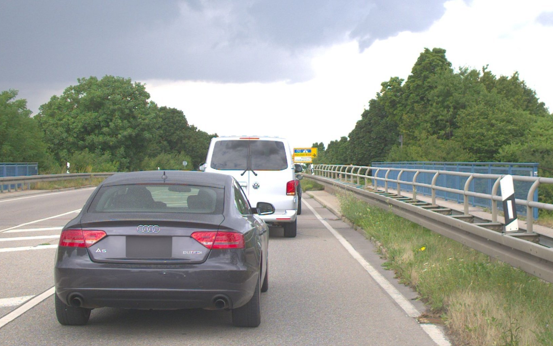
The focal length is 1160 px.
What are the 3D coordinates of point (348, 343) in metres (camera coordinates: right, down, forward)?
(0.60, 1.42, 9.74)

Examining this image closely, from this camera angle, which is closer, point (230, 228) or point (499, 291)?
point (230, 228)

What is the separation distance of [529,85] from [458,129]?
17.3 metres

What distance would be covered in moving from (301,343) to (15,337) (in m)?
2.44

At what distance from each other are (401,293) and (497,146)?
43.9m

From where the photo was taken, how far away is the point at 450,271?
13046 mm

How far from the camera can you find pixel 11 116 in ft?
184

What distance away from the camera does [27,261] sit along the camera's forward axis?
16.8 m

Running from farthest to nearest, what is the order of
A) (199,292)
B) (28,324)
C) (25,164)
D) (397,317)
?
(25,164)
(397,317)
(28,324)
(199,292)

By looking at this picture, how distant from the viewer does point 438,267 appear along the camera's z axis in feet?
46.2

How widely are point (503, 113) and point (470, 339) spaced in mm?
51443

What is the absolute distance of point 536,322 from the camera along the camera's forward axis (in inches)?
363

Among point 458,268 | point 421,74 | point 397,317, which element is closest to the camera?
point 397,317

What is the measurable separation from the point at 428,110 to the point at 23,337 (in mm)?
52740

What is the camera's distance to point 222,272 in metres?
9.52

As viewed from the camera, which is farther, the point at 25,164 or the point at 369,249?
the point at 25,164

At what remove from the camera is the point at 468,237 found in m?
14.4

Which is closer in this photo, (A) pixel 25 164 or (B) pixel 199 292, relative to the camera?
(B) pixel 199 292

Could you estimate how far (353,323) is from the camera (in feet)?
35.6

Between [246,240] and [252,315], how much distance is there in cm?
80

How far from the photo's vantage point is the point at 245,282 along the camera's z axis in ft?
31.4

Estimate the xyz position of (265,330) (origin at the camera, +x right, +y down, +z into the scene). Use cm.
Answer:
(-10, 138, 1027)

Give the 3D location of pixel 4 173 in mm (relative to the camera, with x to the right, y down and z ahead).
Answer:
(-11424, 1, 48505)
